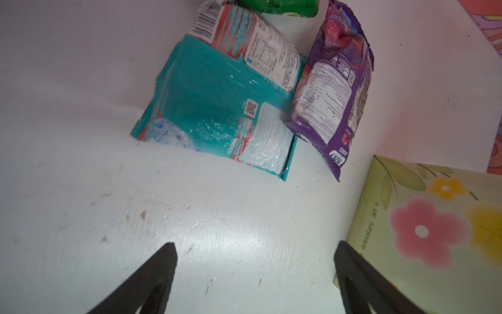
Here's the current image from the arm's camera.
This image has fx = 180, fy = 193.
**Question:** The purple pouch at <333, 83> is to the right of the end effector, true?
**Answer:** yep

**Question:** Depth reading at the purple pouch at <333, 83>? I need it in cm. Round it.
**Answer:** 17

**Question:** you need to point at the purple pouch at <333, 83> - up or down in your camera picture?
**Answer:** up

